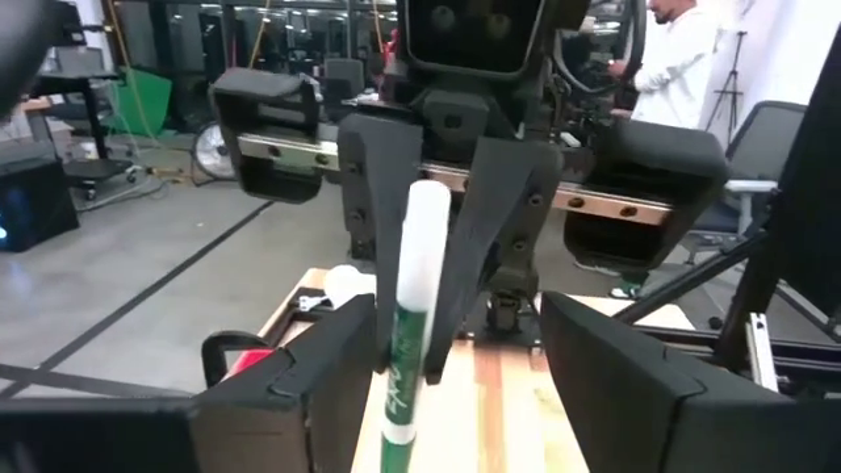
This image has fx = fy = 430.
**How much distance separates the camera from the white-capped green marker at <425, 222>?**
about 94 millimetres

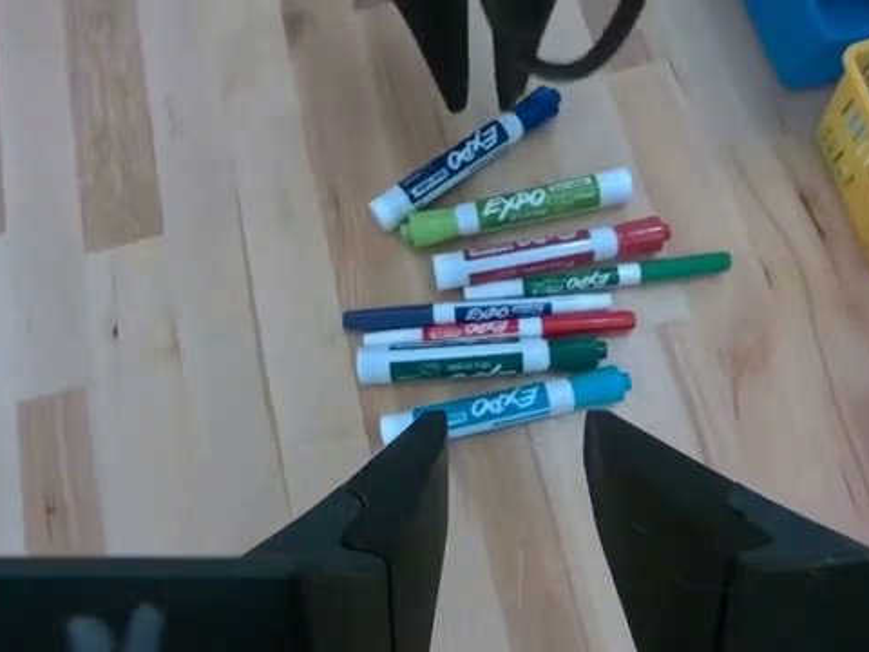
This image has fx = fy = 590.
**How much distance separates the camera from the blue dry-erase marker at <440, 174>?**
about 309 millimetres

